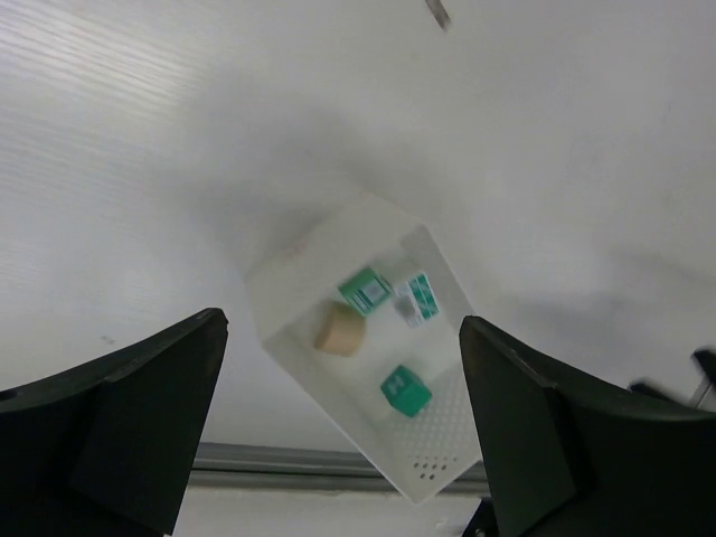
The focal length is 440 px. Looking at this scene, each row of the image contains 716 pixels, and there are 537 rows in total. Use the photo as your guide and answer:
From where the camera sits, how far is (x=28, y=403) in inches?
2.69

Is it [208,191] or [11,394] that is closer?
[11,394]

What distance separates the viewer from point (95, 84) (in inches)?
10.37

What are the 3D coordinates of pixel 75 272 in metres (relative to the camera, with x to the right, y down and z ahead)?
(-0.192, 0.000, 0.295)

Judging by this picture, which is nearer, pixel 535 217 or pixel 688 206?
pixel 535 217

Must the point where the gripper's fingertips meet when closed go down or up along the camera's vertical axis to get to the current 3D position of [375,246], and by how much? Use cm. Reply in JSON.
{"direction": "up", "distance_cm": 3.3}

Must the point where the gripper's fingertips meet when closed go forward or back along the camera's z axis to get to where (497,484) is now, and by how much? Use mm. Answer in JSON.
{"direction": "back", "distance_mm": 40}

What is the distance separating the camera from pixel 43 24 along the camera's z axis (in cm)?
24.6

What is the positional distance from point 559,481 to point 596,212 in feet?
1.343

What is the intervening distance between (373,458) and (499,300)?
0.196m

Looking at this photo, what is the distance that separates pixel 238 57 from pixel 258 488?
14.02 inches

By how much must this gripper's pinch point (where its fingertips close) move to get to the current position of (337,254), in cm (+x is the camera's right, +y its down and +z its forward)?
(-0.8, -2.9, 14.1)

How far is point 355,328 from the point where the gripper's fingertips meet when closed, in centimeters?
20.9

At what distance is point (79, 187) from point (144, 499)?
0.813ft

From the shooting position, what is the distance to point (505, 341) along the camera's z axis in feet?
0.370

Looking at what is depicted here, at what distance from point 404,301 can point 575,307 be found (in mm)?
214

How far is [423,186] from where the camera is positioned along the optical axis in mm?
356

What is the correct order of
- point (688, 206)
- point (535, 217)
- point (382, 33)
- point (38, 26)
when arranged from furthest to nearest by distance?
1. point (688, 206)
2. point (535, 217)
3. point (382, 33)
4. point (38, 26)

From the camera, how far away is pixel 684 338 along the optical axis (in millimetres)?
537

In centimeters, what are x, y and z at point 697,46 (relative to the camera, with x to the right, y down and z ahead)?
(30.6, -20.4, 39.3)

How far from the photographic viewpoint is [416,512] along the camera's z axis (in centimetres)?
47.9

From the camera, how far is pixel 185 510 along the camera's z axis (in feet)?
1.251

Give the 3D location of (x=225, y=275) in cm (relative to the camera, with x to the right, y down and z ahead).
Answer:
(-9.9, 0.2, 32.9)

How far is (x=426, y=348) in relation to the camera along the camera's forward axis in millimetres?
413

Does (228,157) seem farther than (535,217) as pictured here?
No

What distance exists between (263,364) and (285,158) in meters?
0.167

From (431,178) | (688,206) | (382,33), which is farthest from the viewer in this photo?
(688,206)
